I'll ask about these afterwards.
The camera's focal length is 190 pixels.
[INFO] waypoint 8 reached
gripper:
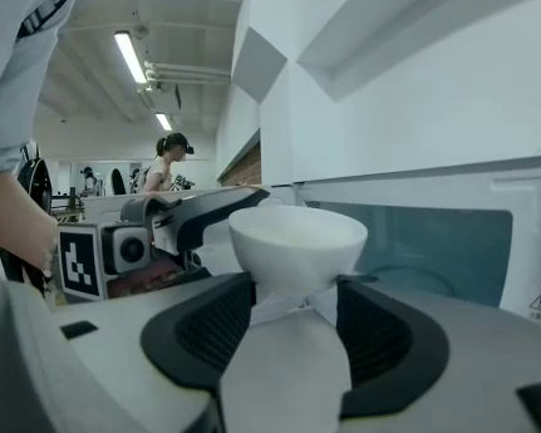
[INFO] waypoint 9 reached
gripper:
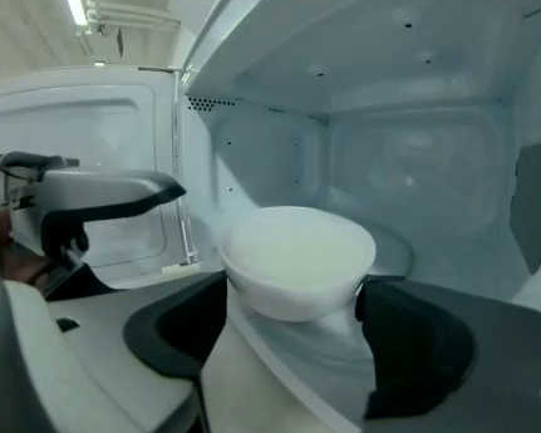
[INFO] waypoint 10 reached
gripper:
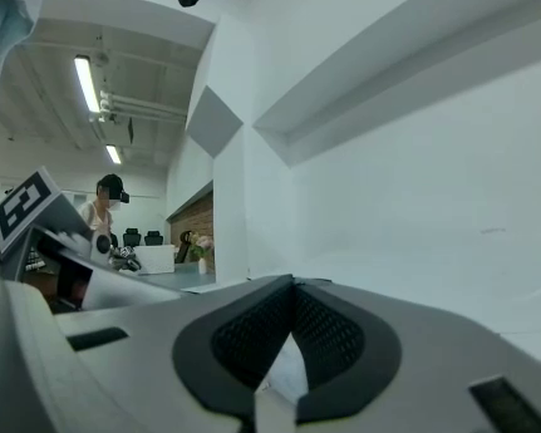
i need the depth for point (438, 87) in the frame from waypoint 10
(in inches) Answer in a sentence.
The distance between the lens and point (438, 87) in the frame from waypoint 10 is 10 inches.
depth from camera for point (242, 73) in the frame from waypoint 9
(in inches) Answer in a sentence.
Seen from the camera, point (242, 73) in the frame from waypoint 9 lies at a depth of 5 inches.
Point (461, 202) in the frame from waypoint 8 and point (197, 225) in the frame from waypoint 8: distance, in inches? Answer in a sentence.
The direct distance between point (461, 202) in the frame from waypoint 8 and point (197, 225) in the frame from waypoint 8 works out to 8 inches.
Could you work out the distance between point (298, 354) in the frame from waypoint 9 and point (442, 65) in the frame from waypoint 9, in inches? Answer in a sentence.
Between point (298, 354) in the frame from waypoint 9 and point (442, 65) in the frame from waypoint 9, the distance is 10 inches.
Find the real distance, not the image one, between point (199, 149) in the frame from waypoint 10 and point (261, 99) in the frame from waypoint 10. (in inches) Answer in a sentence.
The real-world distance between point (199, 149) in the frame from waypoint 10 and point (261, 99) in the frame from waypoint 10 is approximately 44 inches.
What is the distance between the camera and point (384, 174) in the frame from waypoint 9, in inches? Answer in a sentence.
From the lens, point (384, 174) in the frame from waypoint 9 is about 10 inches away.
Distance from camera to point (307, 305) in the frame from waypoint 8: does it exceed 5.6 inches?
yes
